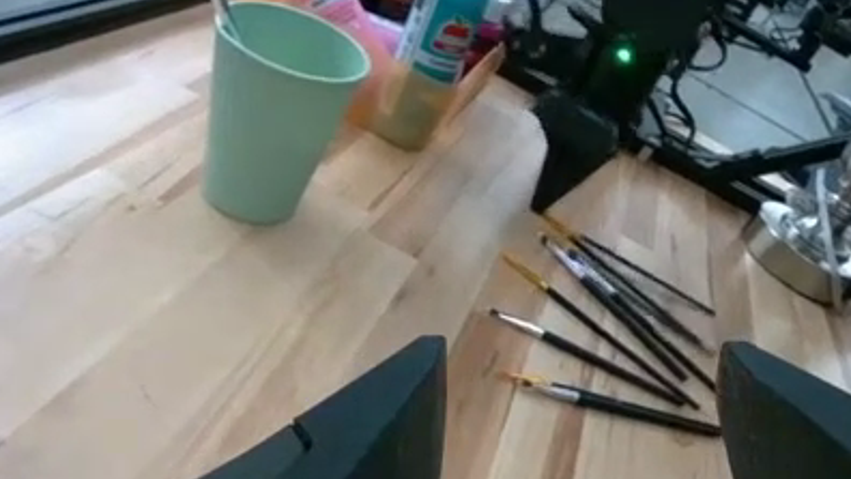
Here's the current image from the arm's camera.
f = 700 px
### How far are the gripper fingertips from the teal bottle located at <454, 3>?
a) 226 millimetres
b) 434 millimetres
b

